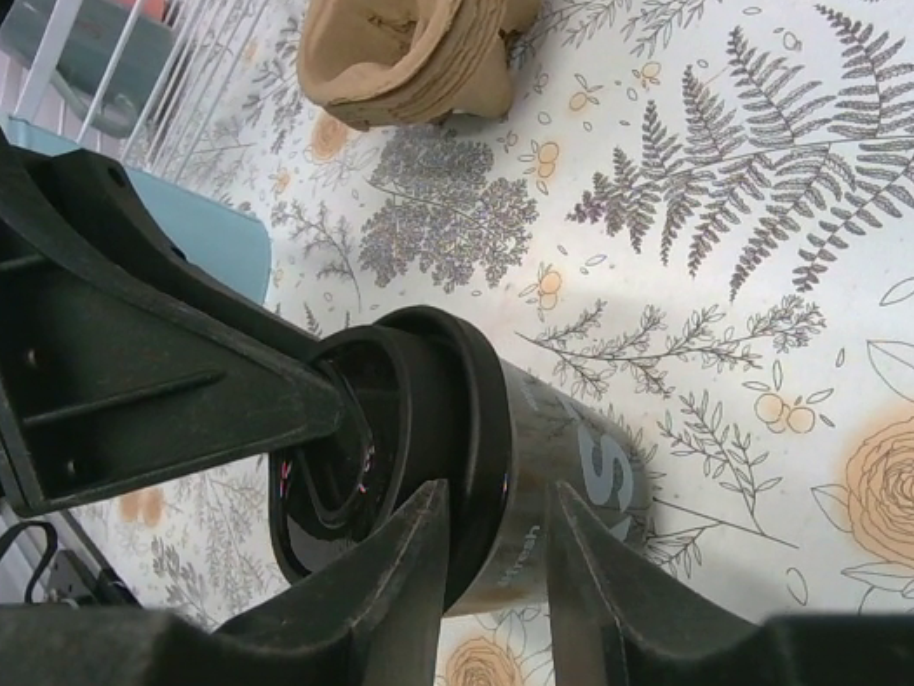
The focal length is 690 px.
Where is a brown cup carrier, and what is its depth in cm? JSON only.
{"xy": [413, 65], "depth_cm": 25.7}
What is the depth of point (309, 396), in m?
0.19
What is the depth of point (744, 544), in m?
0.21
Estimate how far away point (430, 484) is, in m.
0.14
